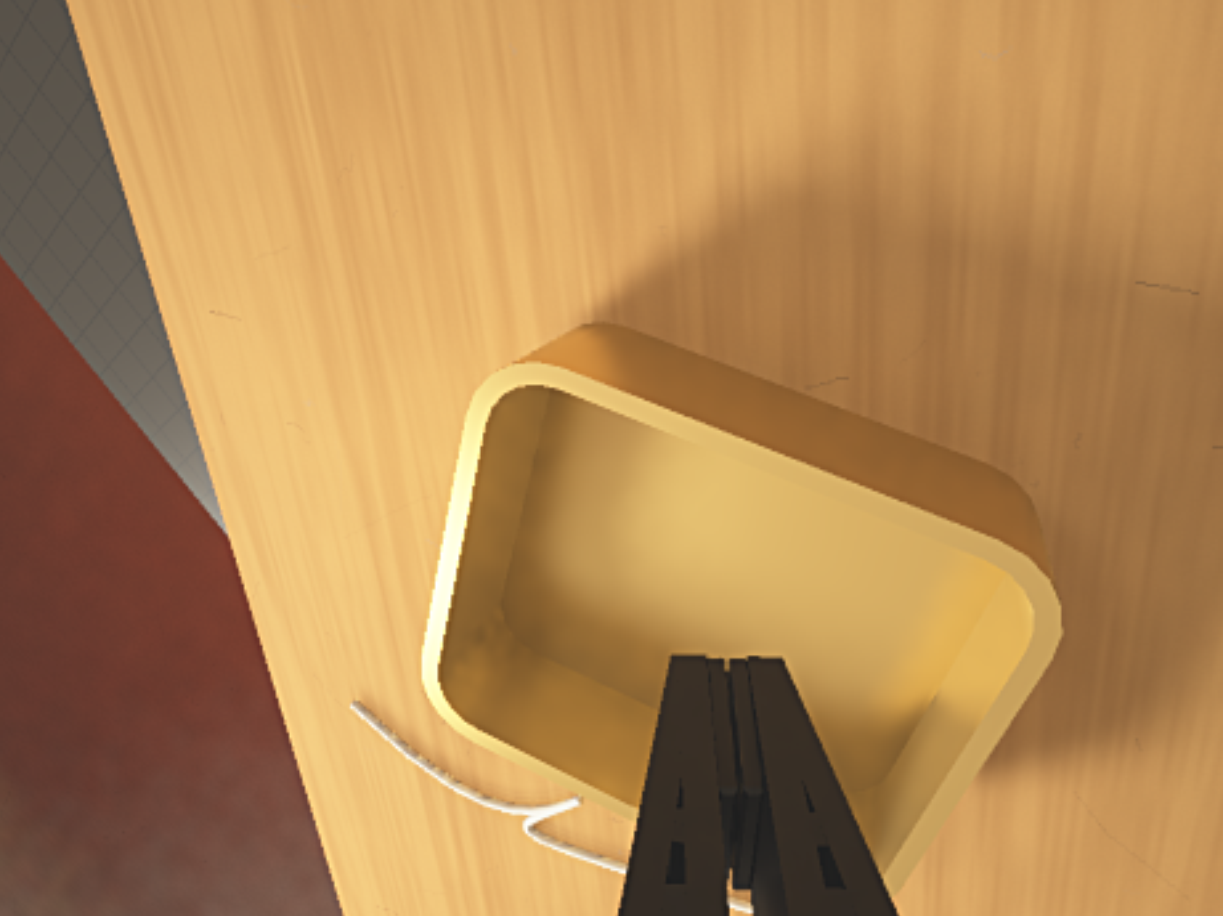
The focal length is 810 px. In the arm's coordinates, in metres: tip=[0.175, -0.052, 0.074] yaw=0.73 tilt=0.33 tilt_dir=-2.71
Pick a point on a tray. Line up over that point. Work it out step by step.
Tray: pixel (730, 569)
Where the gripper would land: (806, 480)
Gap right in the picture ≈ -0.021 m
Gap up in the picture ≈ -0.046 m
Picture right, in the arm's axes = (cos(yaw), sin(yaw)) = (cos(0.73), sin(0.73)) = (0.745, 0.667)
Picture up, in the arm's axes = (-sin(yaw), cos(yaw)) = (-0.667, 0.745)
Move = gap right * picture right + gap up * picture up = -0.021 * (0.745, 0.667) + (-0.046) * (-0.667, 0.745) = (0.015, -0.048) m
New position = tip + move = (0.175, -0.052) + (0.015, -0.048) = (0.190, -0.100) m
Length of the move = sqrt(0.015^2 + (-0.048)^2) = 0.050 m
Lined up to begin with (within 0.02 m)? 0.050 >= 0.02, so no
